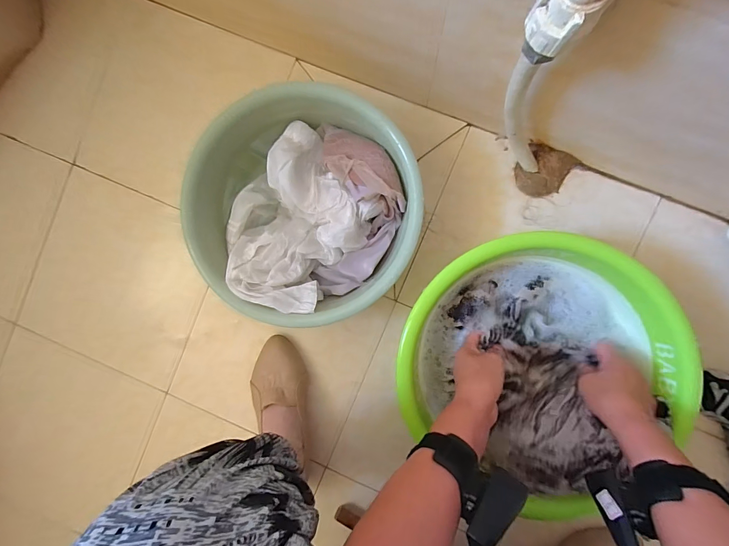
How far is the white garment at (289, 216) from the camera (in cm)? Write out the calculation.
Edges: (332, 175), (239, 297)
True size: about 21.2 cm
Apparent size = sqrt((332 - 239)^2 + (297 - 175)^2) = 153 px
Focal length: about 340 px
Distance = focal length * true size / apparent size = 340 * 21.2 / 153 = 47.1 cm
